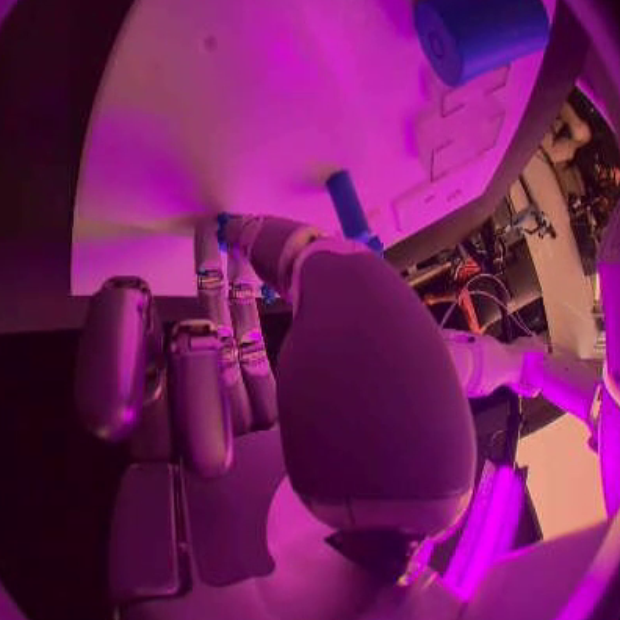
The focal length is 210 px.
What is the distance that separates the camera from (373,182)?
159 millimetres

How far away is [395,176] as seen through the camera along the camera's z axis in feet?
0.526

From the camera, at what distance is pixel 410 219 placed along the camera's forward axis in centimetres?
25.8

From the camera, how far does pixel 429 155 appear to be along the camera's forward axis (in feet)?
0.396

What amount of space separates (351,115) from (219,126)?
0.222 ft

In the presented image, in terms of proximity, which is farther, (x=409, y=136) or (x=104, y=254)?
(x=409, y=136)

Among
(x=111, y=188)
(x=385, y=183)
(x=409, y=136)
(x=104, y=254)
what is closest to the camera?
(x=111, y=188)

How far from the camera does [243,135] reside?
0.080 m

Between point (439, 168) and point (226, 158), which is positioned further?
point (439, 168)

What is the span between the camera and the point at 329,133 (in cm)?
10.0

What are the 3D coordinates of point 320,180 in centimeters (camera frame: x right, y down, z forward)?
(0.8, -6.9, 13.2)

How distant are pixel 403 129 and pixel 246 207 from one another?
0.113 meters

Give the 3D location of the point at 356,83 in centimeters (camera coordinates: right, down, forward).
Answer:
(2.4, -8.6, 7.7)

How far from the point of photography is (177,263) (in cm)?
14.2

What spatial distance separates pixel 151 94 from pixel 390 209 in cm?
22.3

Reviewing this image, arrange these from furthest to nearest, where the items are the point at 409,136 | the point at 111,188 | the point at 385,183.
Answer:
the point at 385,183 > the point at 409,136 > the point at 111,188

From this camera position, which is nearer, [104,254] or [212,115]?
[212,115]

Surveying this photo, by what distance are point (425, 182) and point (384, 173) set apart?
0.067 m

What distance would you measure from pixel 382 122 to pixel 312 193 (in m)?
0.061

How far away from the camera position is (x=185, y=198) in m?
0.093

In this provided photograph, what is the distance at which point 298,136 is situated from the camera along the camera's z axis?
94mm

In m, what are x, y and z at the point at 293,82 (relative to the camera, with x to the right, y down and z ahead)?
(-0.005, -0.075, 0.067)

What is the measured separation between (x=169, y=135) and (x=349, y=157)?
0.105 m
